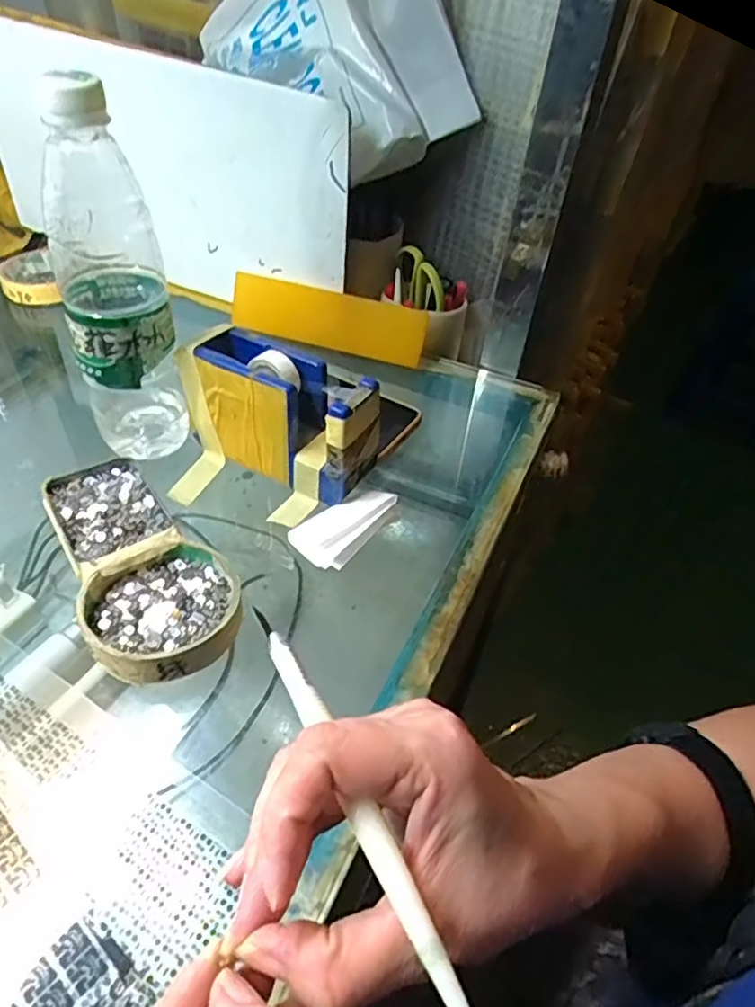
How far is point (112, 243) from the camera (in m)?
0.360
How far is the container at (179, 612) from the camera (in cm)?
33.9
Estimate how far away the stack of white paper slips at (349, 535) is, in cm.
39.7
